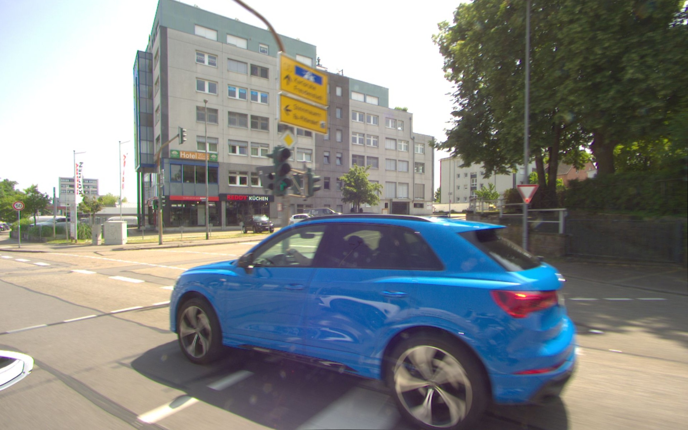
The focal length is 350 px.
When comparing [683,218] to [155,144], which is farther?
[155,144]

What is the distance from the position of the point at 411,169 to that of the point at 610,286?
48771mm

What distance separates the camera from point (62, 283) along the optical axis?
9.32 m

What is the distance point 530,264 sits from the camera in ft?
7.88

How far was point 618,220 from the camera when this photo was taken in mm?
11349

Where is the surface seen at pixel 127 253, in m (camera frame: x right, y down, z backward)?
(-11.22, 1.58, -18.22)

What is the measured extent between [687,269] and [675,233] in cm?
118

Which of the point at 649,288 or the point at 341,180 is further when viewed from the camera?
the point at 341,180

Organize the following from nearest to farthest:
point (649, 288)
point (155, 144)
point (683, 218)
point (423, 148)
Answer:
point (649, 288) → point (683, 218) → point (155, 144) → point (423, 148)

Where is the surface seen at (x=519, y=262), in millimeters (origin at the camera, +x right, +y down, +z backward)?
(1217, 274, -2453)

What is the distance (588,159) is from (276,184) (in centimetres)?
2537

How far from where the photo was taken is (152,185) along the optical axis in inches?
1710

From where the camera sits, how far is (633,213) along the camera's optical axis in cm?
1300

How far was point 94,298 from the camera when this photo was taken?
7.47 metres

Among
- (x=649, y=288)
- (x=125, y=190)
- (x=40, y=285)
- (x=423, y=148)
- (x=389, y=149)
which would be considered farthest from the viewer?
(x=423, y=148)

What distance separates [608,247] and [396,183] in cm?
4250

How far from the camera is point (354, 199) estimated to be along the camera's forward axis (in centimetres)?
4203

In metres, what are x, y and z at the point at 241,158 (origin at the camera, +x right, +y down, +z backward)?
(-11.88, -6.99, -40.63)

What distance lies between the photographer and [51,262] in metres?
14.2

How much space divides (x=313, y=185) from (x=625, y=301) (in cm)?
770

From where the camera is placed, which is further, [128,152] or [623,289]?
[128,152]

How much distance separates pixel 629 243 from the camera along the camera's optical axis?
12.5 meters

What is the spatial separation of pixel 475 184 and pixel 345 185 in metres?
45.8
